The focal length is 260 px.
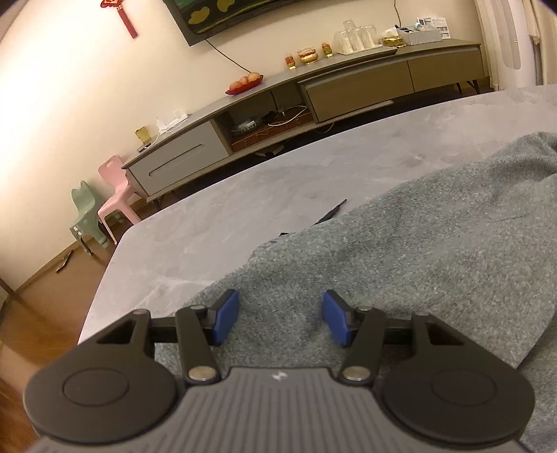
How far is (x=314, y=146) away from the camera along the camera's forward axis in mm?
398

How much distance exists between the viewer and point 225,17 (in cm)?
102.0

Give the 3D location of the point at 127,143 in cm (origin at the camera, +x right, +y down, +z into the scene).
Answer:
(-112.6, -67.5, 157.5)

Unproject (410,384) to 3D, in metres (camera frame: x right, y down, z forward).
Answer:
(0.034, 0.039, 0.053)

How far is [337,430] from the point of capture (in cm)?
4.4

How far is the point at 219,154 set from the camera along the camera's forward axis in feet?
4.412

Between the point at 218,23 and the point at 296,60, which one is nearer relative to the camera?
the point at 218,23

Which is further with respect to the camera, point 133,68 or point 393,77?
point 133,68

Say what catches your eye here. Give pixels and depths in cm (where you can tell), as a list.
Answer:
- grey fleece garment [417, 244]
- pale marbled tabletop [209, 223]: 35.8 cm
- dark drawstring [332, 212]

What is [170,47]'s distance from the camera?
1171 mm

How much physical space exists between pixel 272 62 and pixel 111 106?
3.780ft

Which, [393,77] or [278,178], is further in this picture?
[393,77]

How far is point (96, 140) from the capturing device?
1.507 meters

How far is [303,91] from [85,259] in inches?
87.43

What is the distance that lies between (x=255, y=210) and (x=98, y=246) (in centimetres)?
223.4

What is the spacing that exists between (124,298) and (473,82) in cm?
190.5

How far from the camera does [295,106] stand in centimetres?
138.7

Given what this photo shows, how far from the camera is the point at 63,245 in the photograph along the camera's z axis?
2162 millimetres
